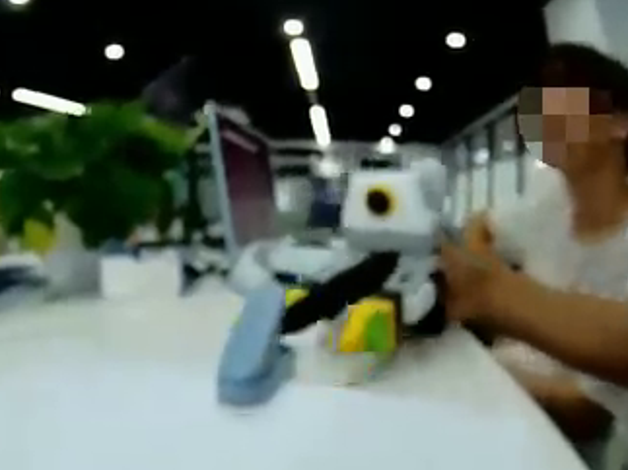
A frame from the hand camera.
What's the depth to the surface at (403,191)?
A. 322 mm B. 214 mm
A.
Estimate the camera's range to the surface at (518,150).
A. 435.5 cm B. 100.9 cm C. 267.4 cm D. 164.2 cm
A.
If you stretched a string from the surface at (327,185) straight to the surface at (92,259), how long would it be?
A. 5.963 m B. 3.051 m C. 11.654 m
A.
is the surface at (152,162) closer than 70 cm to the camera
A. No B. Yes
B.
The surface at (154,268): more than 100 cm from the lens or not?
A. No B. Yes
A.
